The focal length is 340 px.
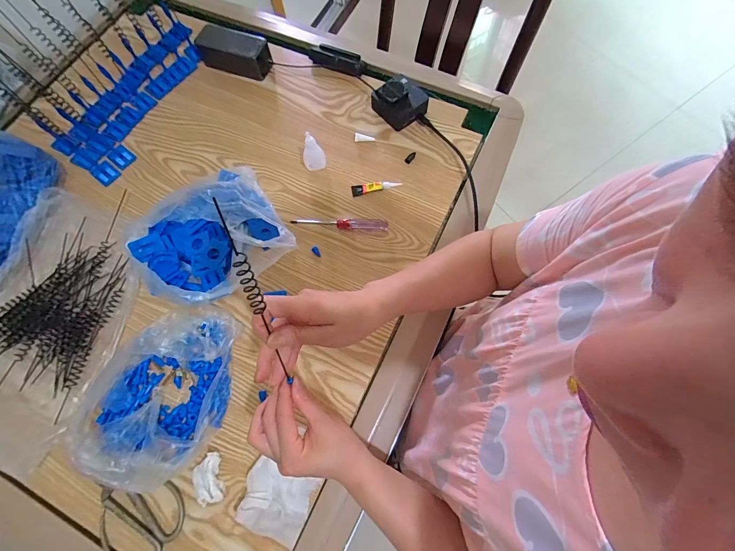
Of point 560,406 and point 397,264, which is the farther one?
point 397,264

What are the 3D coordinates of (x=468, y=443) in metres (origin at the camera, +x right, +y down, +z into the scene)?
(0.096, 0.159, 0.321)

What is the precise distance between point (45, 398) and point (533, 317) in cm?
62.4

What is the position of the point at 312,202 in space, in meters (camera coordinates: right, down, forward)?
(-0.091, -0.120, 0.557)

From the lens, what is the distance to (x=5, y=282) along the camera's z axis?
0.52 m

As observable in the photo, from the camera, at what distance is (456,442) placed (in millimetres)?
346

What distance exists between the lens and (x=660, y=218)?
0.23m

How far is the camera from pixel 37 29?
1.712 ft

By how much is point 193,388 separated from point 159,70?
0.58 m

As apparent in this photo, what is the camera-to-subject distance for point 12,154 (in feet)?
1.74

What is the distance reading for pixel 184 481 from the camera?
42.5 cm

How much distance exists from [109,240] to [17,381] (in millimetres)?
227

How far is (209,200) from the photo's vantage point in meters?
0.50

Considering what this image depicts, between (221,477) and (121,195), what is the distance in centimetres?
47.0

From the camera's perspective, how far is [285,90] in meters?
0.64

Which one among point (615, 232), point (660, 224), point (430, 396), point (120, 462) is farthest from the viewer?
point (430, 396)

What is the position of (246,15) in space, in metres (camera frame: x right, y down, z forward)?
(-0.260, -0.560, 0.730)

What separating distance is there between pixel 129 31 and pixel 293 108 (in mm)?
333

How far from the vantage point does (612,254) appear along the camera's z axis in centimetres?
25.8

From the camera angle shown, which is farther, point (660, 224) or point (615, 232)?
point (615, 232)

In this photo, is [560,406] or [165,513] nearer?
[560,406]

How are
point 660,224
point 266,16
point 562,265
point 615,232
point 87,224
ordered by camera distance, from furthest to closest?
1. point 266,16
2. point 87,224
3. point 562,265
4. point 615,232
5. point 660,224

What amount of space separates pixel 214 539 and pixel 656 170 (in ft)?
1.89
